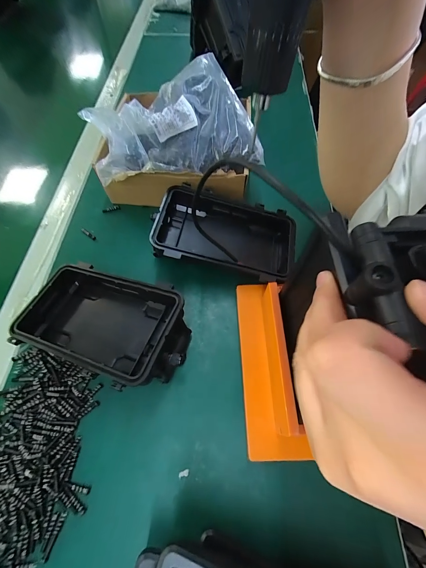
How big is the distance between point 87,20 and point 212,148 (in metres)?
1.983

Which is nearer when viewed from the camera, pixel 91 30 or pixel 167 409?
pixel 167 409

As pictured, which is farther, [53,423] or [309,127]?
[309,127]

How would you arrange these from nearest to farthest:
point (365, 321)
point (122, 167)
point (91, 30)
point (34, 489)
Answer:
point (365, 321)
point (34, 489)
point (122, 167)
point (91, 30)

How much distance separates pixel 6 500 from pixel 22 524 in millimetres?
24

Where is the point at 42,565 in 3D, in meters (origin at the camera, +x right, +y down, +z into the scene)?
(-0.140, 0.230, 0.206)

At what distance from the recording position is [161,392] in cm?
26.8

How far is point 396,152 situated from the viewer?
23.8 centimetres

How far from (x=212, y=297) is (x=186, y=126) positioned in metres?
0.217

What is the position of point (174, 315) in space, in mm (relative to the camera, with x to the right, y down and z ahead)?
(-37, 31, 246)

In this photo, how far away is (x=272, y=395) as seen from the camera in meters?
0.250

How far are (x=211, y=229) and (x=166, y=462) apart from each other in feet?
0.891

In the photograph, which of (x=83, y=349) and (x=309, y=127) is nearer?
(x=83, y=349)

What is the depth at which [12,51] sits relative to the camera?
853 mm

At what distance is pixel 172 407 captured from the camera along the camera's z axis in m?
0.262

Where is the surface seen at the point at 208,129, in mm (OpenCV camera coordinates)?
(-6, -203, 331)

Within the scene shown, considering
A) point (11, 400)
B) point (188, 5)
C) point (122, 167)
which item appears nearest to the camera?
point (11, 400)

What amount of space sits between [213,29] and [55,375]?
0.670 meters

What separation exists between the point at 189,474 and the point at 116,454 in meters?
0.073

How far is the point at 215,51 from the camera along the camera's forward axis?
57.3 cm

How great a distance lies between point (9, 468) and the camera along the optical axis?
0.232 metres

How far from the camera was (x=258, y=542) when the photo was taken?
0.657 feet

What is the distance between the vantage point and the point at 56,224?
37.1 cm
